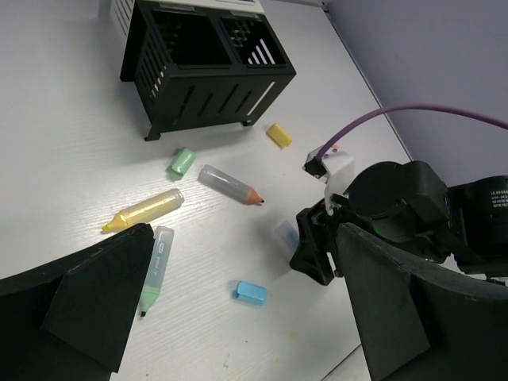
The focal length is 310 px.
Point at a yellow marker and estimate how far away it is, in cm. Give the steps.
Pixel: (275, 131)
Edge pixels: (270, 126), (288, 144)
Size in pixels = √((288 - 270)² + (144 - 126)²) = 25 px
True size ≈ 4.3 cm
Depth = focal length · true size / size in pixels = 310 · 4.3 / 25 = 53.3 cm
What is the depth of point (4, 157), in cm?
32.7
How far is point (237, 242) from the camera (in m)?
0.43
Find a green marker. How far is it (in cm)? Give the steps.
Pixel: (164, 234)
Edge pixels: (147, 311), (165, 228)
Size in pixels = √((165 - 147)² + (311 - 228)²) = 85 px
True size ≈ 9.5 cm
Depth = focal length · true size / size in pixels = 310 · 9.5 / 85 = 34.6 cm
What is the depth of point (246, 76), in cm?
37.5
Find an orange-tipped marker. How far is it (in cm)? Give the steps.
Pixel: (212, 178)
Edge pixels: (200, 171), (263, 202)
Size in pixels = √((263 - 200)² + (202 - 171)²) = 70 px
True size ≈ 10.2 cm
Depth = focal length · true size / size in pixels = 310 · 10.2 / 70 = 45.2 cm
